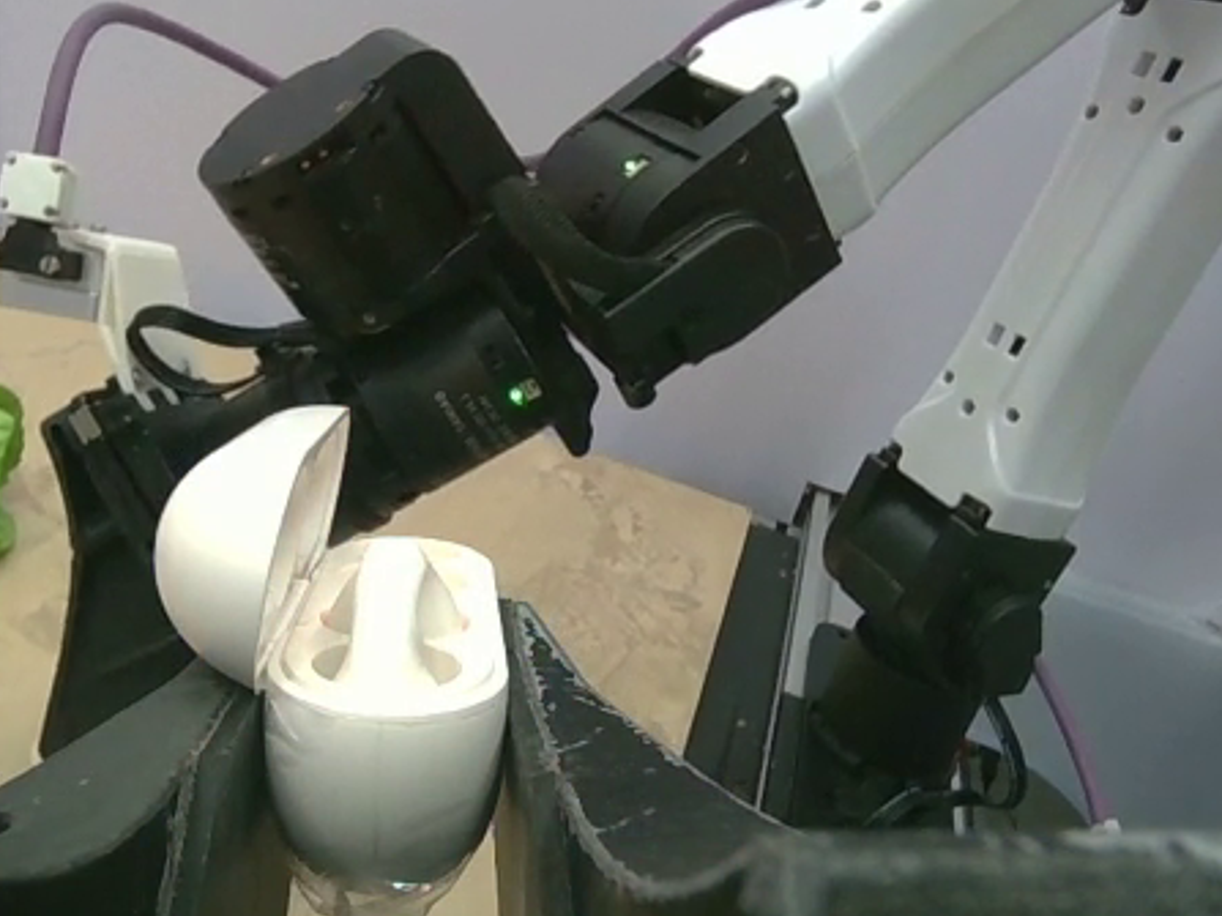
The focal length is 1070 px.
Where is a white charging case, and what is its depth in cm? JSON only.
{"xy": [370, 641], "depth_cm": 10.5}
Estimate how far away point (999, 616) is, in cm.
41.7
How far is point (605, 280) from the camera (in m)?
0.28
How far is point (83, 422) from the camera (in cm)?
30.3
